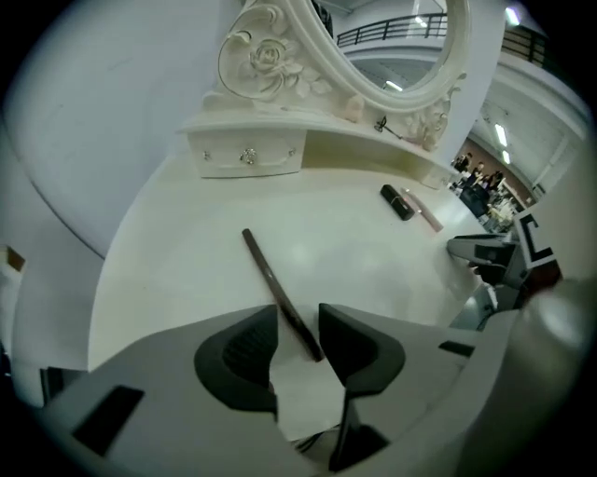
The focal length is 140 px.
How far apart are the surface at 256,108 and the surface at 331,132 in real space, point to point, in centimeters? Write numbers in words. Eighteen centimetres.
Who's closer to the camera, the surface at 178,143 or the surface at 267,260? The surface at 267,260.
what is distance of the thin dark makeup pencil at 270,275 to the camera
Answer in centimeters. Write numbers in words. Twelve centimetres.
